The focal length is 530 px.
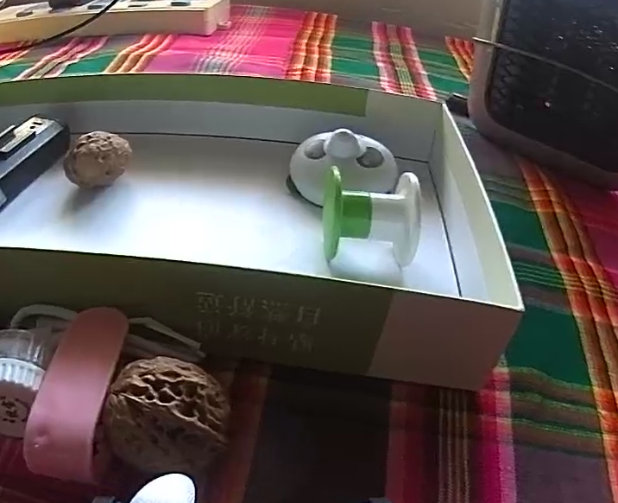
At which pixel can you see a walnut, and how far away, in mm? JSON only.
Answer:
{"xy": [97, 157], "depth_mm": 204}

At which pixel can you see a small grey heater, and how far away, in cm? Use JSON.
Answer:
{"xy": [578, 65], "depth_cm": 25.2}

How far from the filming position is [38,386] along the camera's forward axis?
4.47 inches

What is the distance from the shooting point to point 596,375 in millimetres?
170

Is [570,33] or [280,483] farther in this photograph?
[570,33]

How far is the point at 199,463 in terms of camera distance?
11.4cm

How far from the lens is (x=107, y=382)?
0.387 ft

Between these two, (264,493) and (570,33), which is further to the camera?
(570,33)

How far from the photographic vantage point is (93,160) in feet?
0.67

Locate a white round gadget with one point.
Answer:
(341, 155)

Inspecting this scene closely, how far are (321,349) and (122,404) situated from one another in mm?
58

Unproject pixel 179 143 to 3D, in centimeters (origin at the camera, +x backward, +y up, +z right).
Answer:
(-25.7, 5.6, -6.2)

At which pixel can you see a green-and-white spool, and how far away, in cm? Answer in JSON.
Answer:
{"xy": [367, 218], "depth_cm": 18.1}

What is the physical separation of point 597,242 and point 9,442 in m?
0.26

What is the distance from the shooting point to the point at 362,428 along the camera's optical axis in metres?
0.14

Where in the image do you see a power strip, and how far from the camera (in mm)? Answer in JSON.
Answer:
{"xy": [110, 23], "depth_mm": 432}

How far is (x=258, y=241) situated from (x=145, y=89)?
112 millimetres

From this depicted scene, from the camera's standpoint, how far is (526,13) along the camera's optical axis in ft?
0.83

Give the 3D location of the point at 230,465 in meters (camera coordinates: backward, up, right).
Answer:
(-0.128, -0.055, -0.020)

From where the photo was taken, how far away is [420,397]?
0.15 m

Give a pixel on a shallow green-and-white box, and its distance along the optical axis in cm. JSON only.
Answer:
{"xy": [449, 333], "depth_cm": 13.9}

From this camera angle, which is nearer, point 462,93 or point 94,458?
point 94,458

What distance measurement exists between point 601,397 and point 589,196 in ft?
0.51
